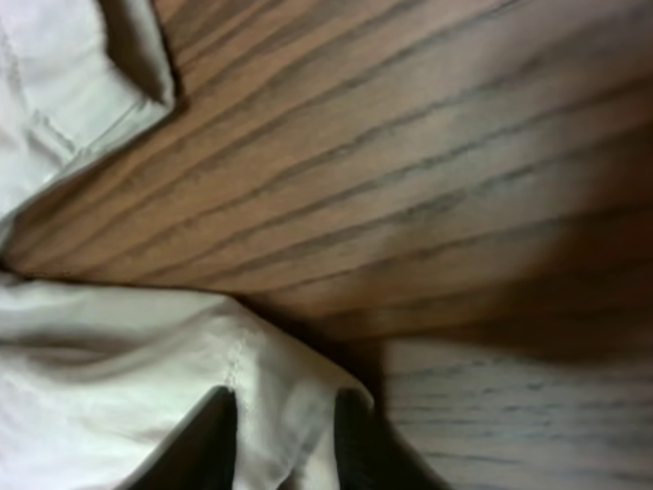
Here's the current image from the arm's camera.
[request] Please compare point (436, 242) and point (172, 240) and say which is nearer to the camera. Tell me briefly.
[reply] Point (436, 242), by the look of it.
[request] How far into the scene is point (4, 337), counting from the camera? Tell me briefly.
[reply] Close to 0.17 m.
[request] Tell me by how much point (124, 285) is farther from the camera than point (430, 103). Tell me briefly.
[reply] It's 0.05 m deeper.
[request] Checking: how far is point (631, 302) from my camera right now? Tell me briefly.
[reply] Close to 0.09 m.
